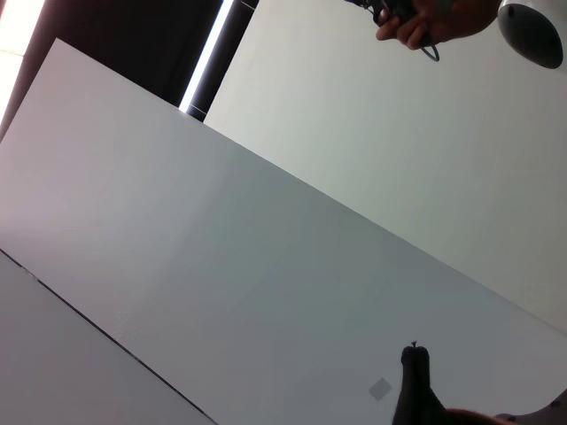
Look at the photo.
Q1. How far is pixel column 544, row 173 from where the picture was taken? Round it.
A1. 1.8 metres

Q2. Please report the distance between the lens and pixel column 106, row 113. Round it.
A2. 0.9 metres

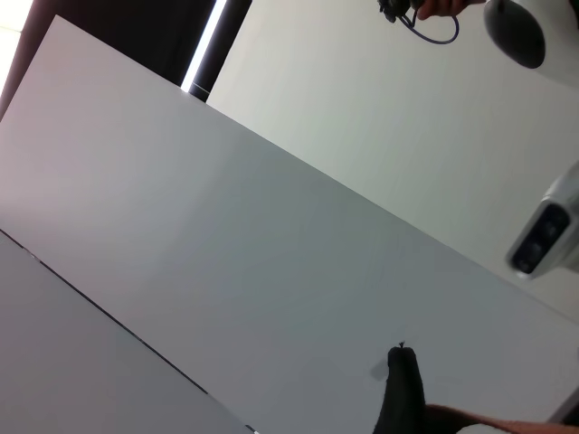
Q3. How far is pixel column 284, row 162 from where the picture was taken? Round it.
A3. 0.8 metres

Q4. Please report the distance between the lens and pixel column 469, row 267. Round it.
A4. 0.7 metres

